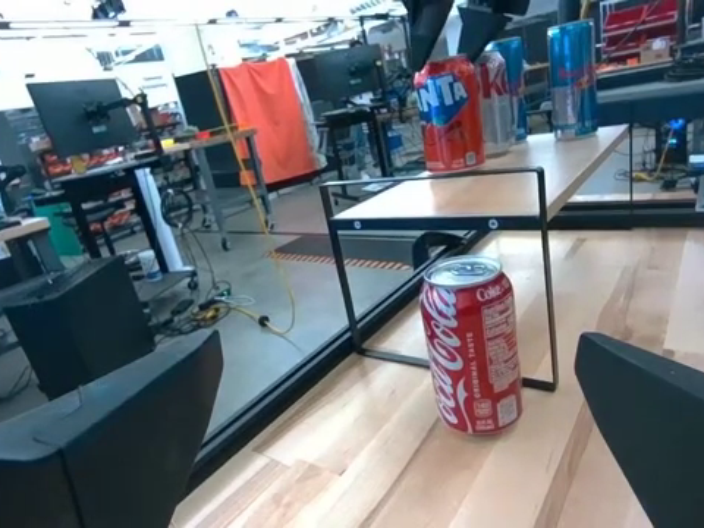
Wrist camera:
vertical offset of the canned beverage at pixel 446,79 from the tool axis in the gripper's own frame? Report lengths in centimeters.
Up by 7.2 centimeters.

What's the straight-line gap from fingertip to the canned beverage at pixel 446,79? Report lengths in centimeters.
43.8 centimeters.

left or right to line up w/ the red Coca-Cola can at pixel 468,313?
Right.

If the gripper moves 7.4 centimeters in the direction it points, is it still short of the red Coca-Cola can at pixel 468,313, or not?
Yes.

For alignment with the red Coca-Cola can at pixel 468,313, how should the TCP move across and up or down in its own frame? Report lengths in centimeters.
Right by 6.1 centimeters / down by 7.7 centimeters.

